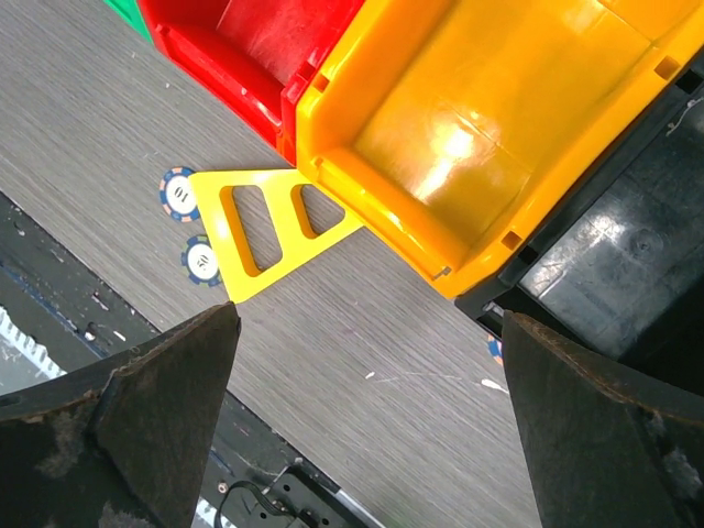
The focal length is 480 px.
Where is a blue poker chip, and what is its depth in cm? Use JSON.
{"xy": [177, 198], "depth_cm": 35.3}
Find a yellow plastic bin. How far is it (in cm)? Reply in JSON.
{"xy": [472, 96], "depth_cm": 27.5}
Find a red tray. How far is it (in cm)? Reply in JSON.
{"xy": [249, 44], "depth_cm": 30.7}
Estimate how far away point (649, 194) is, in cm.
26.0
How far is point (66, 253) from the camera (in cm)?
40.3
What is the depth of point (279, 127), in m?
0.267
